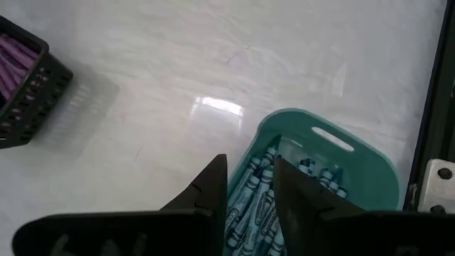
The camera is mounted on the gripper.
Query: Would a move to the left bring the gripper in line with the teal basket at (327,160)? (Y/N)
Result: N
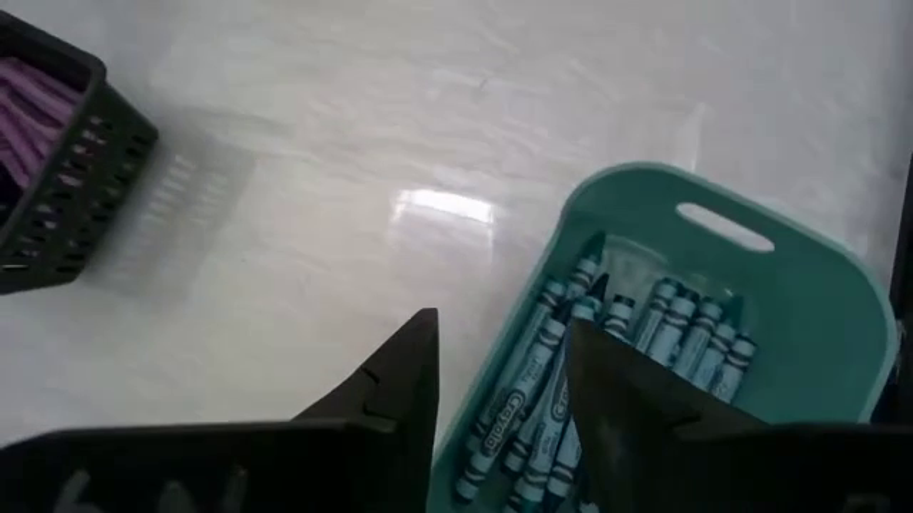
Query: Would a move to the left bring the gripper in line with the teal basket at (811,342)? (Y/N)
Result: N
